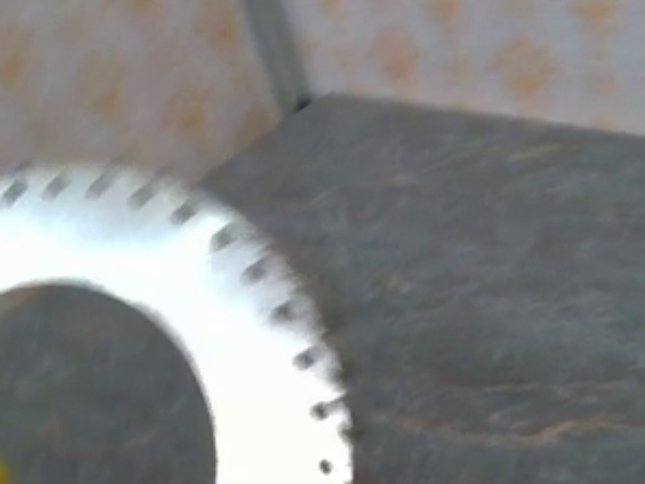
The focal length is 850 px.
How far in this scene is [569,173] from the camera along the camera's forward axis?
2.021ft

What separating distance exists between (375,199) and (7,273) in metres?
0.481

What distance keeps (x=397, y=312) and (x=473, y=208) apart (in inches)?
4.72

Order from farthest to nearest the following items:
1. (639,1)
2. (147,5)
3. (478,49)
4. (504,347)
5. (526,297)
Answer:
(147,5) → (478,49) → (639,1) → (526,297) → (504,347)

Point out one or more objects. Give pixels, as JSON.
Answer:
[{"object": "keyring", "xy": [269, 404]}]

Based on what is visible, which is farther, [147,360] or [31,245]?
[147,360]

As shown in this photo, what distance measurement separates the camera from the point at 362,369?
50.0 centimetres

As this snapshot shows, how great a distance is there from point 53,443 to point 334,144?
369 mm

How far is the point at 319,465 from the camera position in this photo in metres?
0.171

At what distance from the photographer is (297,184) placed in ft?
2.388

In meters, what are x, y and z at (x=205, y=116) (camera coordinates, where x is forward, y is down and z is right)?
(0.873, -0.123, -0.116)

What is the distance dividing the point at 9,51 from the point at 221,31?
0.216 m

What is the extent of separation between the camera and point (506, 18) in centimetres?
68.7

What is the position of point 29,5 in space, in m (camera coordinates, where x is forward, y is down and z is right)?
(0.733, -0.194, -0.242)

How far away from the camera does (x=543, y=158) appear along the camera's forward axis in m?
0.645

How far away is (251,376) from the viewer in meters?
0.179

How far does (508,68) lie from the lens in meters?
0.709

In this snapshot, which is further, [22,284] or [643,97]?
[643,97]
